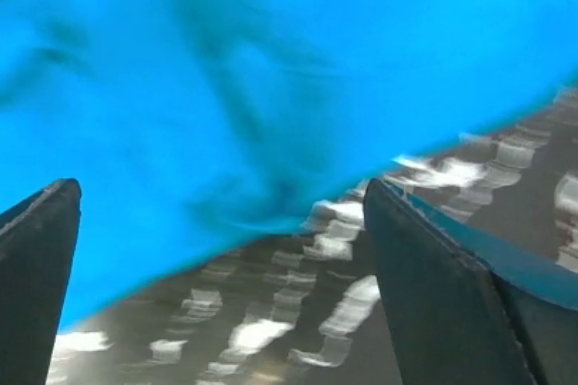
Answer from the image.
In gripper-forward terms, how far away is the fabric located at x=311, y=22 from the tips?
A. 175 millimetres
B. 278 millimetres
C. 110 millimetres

A.

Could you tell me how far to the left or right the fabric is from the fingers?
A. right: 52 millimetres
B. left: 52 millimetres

A.

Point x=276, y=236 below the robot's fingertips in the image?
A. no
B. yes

B.

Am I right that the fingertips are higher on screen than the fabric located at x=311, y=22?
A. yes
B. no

B.

